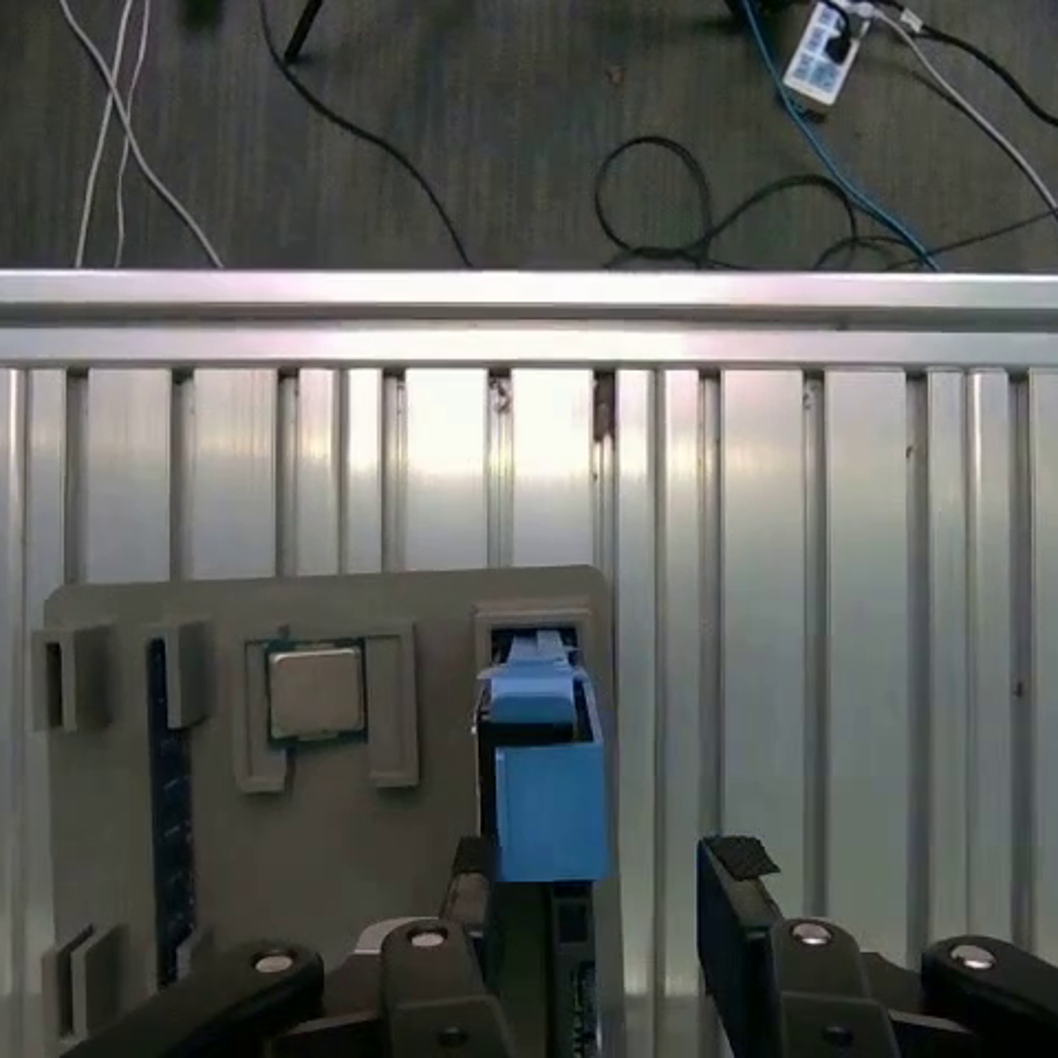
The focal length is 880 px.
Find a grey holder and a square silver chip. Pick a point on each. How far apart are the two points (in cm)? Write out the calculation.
Grey holder: at (325, 882), depth ≈ 31.8 cm
Square silver chip: at (316, 691), depth ≈ 31.0 cm
Gap in the image plane ≈ 7.2 cm
Depth gap = 31.8 - 31.0 = 0.8 cm
Total distance = √(gap in the image plane² + depth gap²) = √(7.2² + 0.8²) = 7.2 cm
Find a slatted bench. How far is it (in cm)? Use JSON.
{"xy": [909, 618], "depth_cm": 33.6}
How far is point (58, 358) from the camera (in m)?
0.329
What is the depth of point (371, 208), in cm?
118.4
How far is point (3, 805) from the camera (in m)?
0.326
